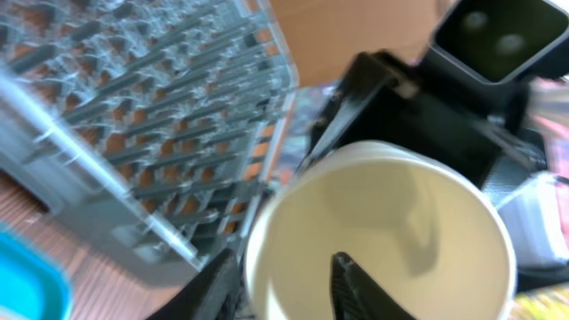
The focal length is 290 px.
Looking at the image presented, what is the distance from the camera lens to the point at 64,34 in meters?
0.292

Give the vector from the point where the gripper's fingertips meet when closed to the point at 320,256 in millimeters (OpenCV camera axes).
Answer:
(16, 7, 27)

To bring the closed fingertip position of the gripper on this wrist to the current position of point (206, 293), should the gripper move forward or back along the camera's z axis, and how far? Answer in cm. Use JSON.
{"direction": "back", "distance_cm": 3.1}

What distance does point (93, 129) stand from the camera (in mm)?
308

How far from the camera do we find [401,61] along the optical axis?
0.167 m

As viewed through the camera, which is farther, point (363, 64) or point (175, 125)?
point (175, 125)

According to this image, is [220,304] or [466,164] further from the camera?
[466,164]

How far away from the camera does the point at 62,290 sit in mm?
249

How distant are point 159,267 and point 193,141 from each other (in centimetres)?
19.3

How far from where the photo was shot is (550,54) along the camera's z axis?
0.403ft

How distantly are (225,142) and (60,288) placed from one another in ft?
0.949

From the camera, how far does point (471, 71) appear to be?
0.463ft

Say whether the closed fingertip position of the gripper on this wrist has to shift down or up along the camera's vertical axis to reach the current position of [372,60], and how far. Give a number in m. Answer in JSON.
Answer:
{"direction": "up", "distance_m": 0.087}

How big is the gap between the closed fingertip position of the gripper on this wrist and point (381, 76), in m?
0.106

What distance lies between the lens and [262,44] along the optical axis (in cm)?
60.3

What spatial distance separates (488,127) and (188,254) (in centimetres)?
25.9

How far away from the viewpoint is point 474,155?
149mm

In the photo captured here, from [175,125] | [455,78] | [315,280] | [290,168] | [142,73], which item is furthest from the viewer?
[290,168]

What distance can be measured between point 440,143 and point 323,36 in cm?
69.2

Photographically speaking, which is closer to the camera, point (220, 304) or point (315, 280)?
point (220, 304)

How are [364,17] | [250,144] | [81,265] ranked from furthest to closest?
[364,17]
[250,144]
[81,265]

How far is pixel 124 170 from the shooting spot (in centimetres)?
33.2

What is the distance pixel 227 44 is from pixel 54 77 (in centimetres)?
28.7

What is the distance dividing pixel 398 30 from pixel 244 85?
0.436 meters

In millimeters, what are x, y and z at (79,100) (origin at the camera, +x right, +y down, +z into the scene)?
(-213, -62, 296)

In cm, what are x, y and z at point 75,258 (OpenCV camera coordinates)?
(-20.3, 9.4, 27.5)

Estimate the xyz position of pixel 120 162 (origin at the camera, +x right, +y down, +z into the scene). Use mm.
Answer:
(-188, 1, 327)
